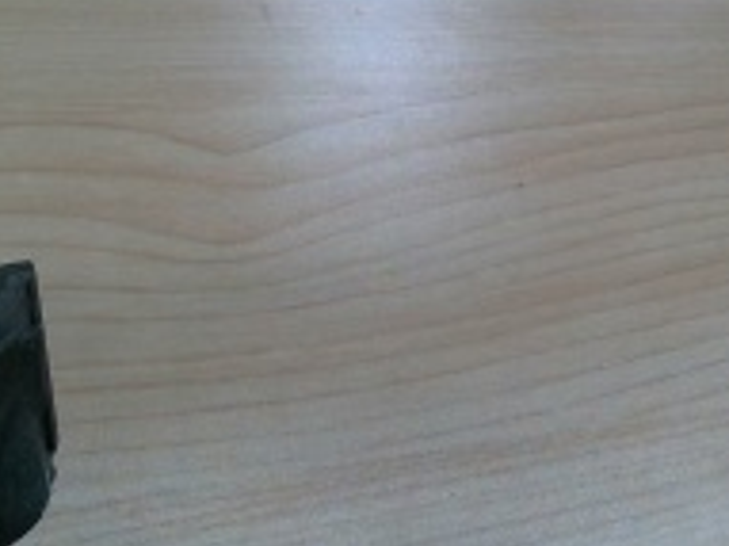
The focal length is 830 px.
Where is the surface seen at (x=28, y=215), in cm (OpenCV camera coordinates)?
(-6.2, -1.0, 15.2)

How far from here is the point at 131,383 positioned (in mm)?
132

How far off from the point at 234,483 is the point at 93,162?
7.5 centimetres

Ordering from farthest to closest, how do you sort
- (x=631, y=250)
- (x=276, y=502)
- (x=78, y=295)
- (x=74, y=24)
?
1. (x=74, y=24)
2. (x=631, y=250)
3. (x=78, y=295)
4. (x=276, y=502)

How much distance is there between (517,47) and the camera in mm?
205

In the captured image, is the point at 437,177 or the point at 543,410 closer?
the point at 543,410

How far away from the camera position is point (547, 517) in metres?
0.124

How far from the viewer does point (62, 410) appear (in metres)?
0.128

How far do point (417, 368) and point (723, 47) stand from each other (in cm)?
13.8

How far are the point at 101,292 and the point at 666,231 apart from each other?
11.0cm

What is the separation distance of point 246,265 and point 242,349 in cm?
1.8

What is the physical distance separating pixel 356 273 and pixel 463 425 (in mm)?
36

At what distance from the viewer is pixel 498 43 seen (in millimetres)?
206

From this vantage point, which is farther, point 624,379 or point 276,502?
point 624,379

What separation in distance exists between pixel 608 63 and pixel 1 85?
14.1 cm

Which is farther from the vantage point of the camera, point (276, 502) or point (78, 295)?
point (78, 295)

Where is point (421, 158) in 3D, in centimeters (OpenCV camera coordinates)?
(1.2, -2.4, 17.5)

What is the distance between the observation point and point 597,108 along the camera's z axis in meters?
0.193

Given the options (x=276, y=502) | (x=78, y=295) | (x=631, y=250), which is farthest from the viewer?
(x=631, y=250)

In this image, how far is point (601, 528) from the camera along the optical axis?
0.124m

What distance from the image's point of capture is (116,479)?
12.1 centimetres

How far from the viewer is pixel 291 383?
135 millimetres

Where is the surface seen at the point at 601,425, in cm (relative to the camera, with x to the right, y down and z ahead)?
(3.9, 2.5, 13.6)
